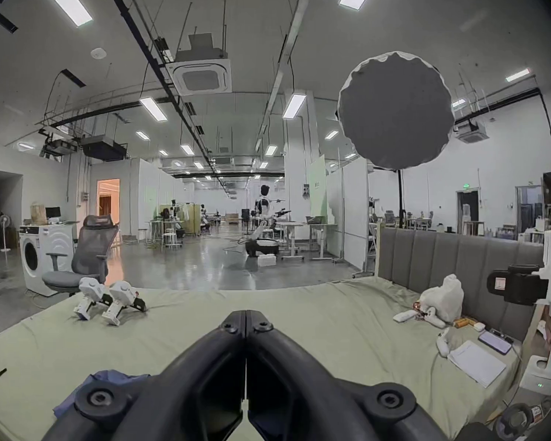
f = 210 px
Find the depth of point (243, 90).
Somewhere near 5.88 m.
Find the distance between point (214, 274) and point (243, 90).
Just about 5.74 m.
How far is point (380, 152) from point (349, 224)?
Best guess: 2.32 m.
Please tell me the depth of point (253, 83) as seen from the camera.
The depth is 5.52 m.
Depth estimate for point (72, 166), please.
4.50 m or so.
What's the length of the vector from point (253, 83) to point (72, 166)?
My estimate is 6.60 m.
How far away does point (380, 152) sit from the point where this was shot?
Approximately 1.33 m.
